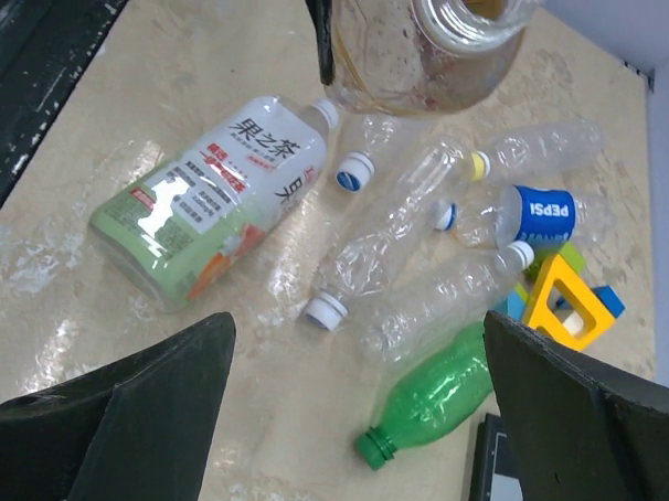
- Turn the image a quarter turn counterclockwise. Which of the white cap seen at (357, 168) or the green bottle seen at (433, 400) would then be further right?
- the green bottle
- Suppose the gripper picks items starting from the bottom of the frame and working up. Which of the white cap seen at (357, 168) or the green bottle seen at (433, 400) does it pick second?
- the white cap
